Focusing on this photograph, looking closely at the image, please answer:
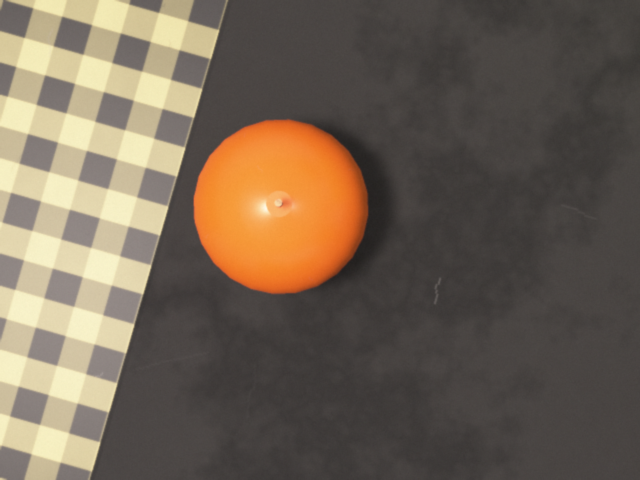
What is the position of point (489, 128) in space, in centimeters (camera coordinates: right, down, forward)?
(6.4, -4.2, 60.4)

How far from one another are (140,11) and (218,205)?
719 millimetres

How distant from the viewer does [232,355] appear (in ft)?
1.977

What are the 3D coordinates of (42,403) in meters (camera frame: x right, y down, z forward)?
(-0.215, 0.127, 1.240)

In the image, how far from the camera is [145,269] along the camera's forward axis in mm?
1242

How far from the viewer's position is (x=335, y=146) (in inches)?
22.15

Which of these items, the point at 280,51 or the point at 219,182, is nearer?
the point at 219,182

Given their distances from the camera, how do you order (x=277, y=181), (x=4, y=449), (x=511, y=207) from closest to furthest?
1. (x=277, y=181)
2. (x=511, y=207)
3. (x=4, y=449)

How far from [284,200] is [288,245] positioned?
1.6 cm

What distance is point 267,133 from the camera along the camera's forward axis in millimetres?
557

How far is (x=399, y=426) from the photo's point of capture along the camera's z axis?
602 millimetres

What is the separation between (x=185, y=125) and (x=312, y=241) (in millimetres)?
707

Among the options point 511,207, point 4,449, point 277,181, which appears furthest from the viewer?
point 4,449

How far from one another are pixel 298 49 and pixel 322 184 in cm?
7.7

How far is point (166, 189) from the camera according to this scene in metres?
1.243

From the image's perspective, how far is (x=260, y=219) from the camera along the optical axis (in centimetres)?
54.7

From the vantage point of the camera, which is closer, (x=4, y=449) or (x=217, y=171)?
(x=217, y=171)

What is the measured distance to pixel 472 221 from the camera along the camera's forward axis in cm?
60.3

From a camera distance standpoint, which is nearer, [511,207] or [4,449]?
[511,207]

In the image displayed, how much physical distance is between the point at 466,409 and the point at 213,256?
0.116 meters

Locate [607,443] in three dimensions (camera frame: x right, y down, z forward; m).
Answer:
(0.108, 0.077, 0.602)

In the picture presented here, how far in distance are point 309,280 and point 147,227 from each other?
694 mm

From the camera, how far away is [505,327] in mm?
603
